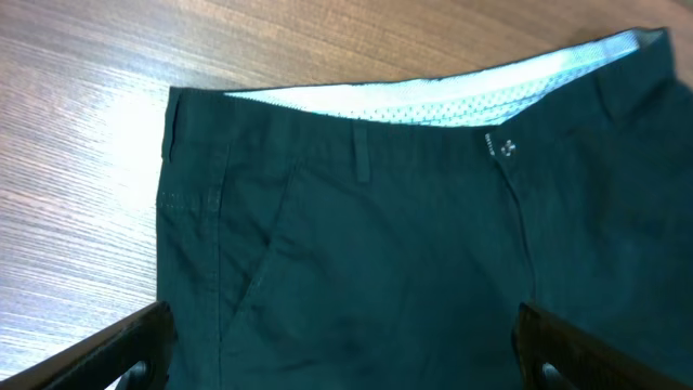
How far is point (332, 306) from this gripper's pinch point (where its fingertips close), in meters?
0.186

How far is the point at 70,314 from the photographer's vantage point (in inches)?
9.69

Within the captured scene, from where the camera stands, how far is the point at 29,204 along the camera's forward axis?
245mm

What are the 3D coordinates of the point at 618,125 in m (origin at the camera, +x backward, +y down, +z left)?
(-0.324, -0.066, -0.254)

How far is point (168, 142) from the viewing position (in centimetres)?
26.2

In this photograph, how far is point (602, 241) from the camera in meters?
0.315

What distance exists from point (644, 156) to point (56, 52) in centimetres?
50.0

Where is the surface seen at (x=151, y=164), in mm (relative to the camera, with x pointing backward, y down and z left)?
(-259, -24, 145)

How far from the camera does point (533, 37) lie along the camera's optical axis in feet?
1.044

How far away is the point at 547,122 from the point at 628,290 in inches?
6.66

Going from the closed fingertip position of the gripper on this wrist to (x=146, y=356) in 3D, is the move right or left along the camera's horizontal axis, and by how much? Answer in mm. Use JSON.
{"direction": "left", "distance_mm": 46}

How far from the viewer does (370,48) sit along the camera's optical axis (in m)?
0.292

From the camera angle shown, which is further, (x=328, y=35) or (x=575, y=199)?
(x=575, y=199)

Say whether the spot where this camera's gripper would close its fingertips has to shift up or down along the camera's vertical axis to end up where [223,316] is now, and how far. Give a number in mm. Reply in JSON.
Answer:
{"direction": "down", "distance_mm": 56}

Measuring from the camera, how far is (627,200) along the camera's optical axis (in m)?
0.321

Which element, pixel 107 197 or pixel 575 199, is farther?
pixel 575 199

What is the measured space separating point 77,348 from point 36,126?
0.259m

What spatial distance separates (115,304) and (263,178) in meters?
0.140

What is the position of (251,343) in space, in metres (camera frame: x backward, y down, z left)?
(-0.260, 0.110, 0.071)

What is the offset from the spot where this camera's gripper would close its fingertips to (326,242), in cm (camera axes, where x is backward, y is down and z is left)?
(-18.3, 0.3, 1.5)

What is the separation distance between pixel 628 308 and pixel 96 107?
18.57 inches

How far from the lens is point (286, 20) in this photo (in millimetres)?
281

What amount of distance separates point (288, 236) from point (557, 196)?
239 millimetres

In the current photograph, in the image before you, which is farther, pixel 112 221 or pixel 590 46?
pixel 590 46

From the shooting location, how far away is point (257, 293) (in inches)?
10.45
